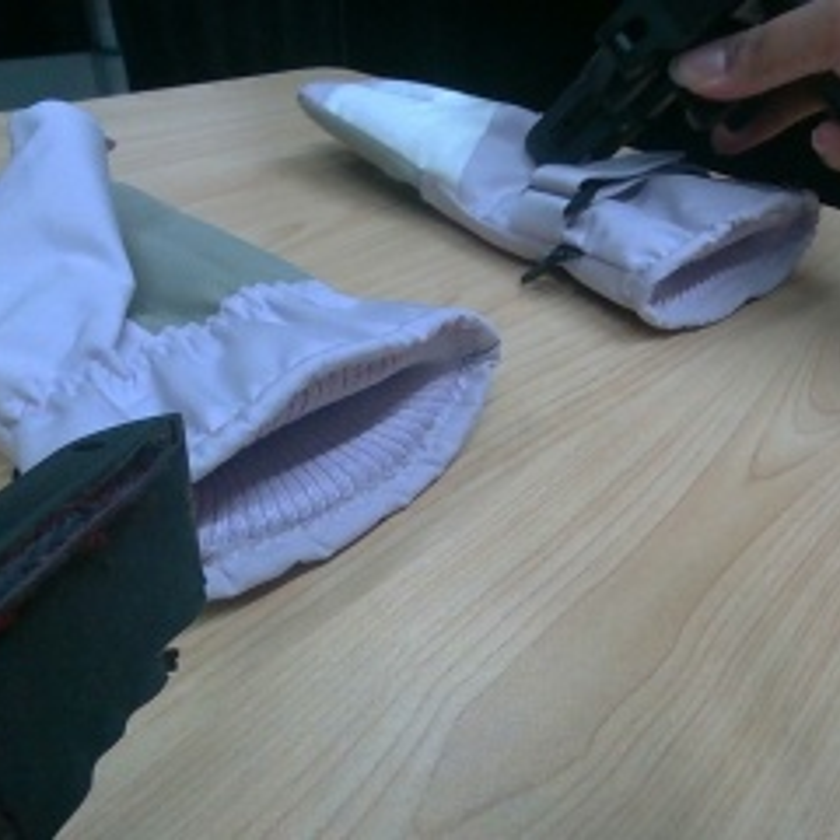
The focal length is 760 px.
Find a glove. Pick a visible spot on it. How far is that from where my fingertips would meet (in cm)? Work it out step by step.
Where the fingertips would meet: pixel (562, 471), depth ≈ 11.4 cm
Glove: pixel (680, 239), depth ≈ 26.3 cm
Forward = object depth - fingertip depth = 26.3 - 11.4 = 14.9 cm
Right of the fingertips ≈ 5.4 cm
Down from the fingertips ≈ -7.0 cm
Straight-line distance = sqrt(forward^2 + right^2 + down^2) = sqrt(14.9^2 + 5.4^2 + (-7.0)^2) = 17.3 cm
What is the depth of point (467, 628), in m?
0.162
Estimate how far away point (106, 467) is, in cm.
7.3
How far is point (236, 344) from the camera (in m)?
0.181
